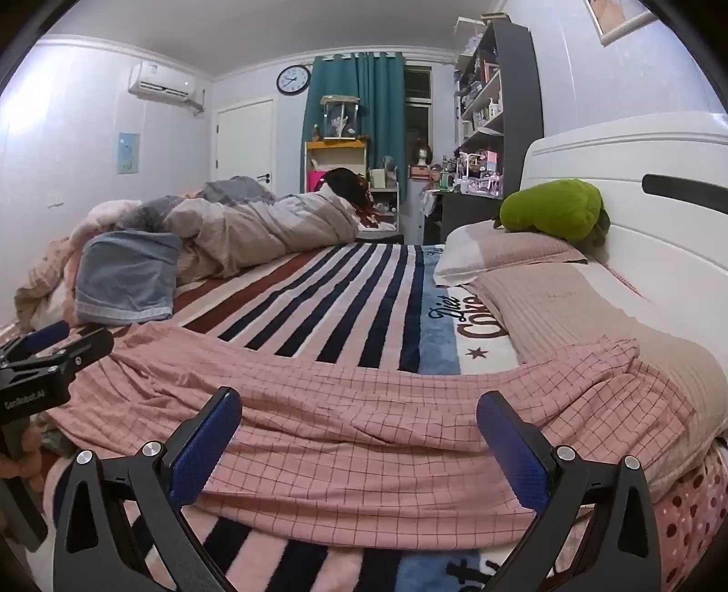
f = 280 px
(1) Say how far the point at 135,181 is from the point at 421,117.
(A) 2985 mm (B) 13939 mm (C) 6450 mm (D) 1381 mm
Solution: A
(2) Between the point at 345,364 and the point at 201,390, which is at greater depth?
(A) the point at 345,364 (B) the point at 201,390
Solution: A
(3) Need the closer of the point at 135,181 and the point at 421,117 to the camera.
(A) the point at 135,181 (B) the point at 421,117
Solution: A
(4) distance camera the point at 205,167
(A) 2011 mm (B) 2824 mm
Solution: B
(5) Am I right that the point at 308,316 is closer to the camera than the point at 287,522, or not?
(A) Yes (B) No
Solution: B
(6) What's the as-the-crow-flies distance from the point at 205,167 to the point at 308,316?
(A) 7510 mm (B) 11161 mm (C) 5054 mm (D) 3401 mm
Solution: D
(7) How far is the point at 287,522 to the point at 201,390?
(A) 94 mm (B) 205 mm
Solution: B
